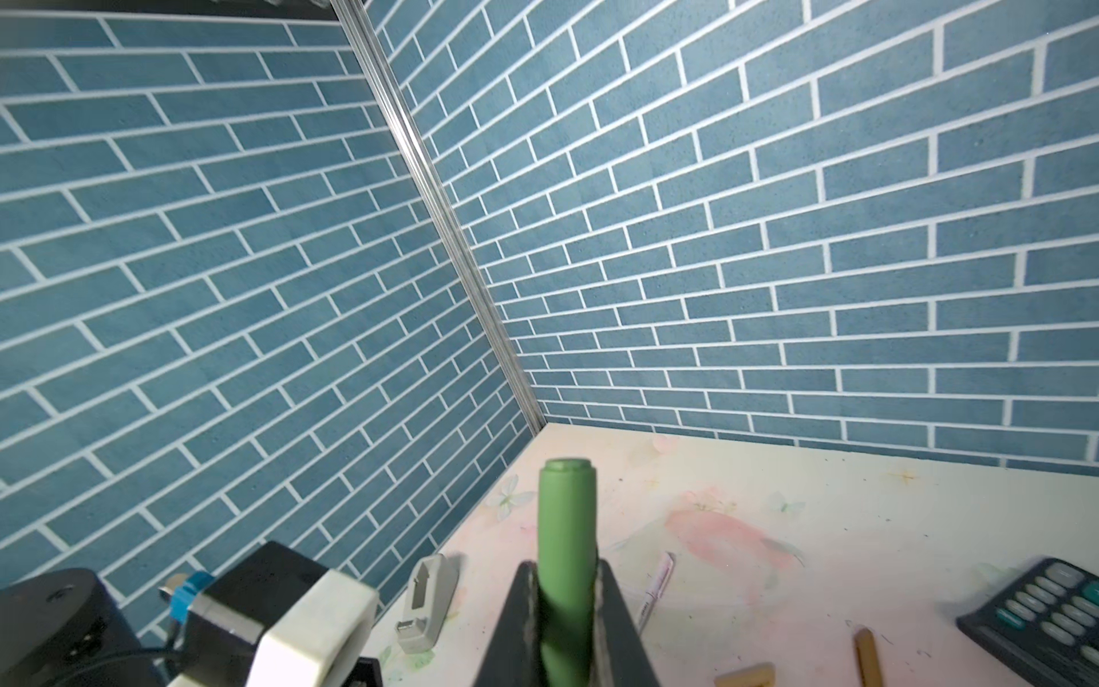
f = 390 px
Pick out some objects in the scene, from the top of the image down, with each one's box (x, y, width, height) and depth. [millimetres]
1. white pen: [636, 551, 39, 84], 504 mm
2. brown wooden stick: [854, 627, 30, 60], 366 mm

